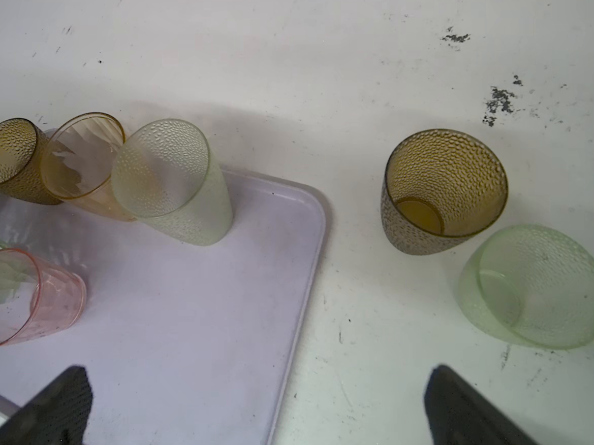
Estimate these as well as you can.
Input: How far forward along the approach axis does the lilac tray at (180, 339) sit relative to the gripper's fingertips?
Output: 16.3 centimeters
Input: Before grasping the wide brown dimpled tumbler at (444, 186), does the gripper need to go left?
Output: no
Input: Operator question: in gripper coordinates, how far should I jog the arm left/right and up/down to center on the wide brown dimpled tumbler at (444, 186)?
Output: right by 16.2 centimeters and down by 4.4 centimeters
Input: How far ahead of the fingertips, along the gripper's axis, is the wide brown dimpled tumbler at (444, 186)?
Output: 19.8 centimeters
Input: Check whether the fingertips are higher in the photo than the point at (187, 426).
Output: yes
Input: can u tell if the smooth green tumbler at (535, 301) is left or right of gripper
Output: right
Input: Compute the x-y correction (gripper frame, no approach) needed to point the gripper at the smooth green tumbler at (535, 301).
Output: right by 22.0 centimeters and down by 10.8 centimeters
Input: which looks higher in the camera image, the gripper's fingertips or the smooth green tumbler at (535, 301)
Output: the smooth green tumbler at (535, 301)
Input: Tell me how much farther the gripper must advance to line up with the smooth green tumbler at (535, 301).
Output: 13.8 centimeters
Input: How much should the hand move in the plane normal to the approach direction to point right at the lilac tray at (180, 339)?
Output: left by 6.9 centimeters and down by 17.4 centimeters
